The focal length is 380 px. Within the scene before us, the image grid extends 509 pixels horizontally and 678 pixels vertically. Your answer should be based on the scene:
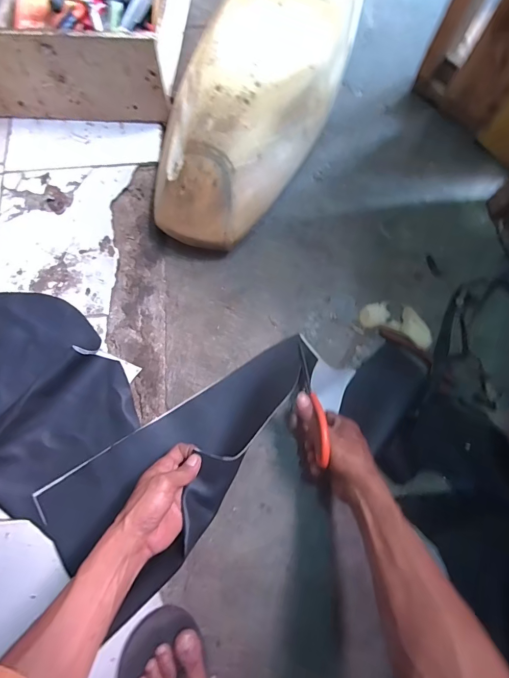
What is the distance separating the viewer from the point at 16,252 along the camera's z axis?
0.643 meters

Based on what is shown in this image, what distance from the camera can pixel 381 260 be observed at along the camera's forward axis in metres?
0.651

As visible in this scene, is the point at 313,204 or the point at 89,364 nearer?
the point at 89,364

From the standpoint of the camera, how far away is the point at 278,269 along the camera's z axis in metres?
0.656

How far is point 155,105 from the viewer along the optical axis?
0.689m

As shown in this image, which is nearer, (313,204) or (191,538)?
(191,538)

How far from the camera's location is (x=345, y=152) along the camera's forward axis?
28.01 inches

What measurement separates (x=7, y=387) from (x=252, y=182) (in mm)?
497

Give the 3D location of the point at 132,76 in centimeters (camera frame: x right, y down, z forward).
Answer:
(-20.7, -44.6, 63.3)

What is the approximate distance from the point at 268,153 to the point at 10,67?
47.0 centimetres

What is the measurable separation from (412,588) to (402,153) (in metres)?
0.683

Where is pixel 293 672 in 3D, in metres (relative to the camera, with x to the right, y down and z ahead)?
(0.049, 0.428, 0.508)

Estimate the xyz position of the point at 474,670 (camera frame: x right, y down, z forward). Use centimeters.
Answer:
(16.9, 25.5, 31.1)

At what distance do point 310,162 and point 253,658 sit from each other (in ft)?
2.529

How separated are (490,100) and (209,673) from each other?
0.957m

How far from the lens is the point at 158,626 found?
503 millimetres

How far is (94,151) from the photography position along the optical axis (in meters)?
0.703

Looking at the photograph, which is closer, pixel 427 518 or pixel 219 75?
pixel 427 518

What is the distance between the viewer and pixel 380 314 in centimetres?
62.5

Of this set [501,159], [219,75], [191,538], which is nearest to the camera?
[191,538]

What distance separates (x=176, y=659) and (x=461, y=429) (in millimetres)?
482

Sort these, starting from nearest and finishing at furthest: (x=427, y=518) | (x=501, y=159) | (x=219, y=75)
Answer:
(x=427, y=518), (x=219, y=75), (x=501, y=159)

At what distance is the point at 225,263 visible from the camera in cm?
66.2
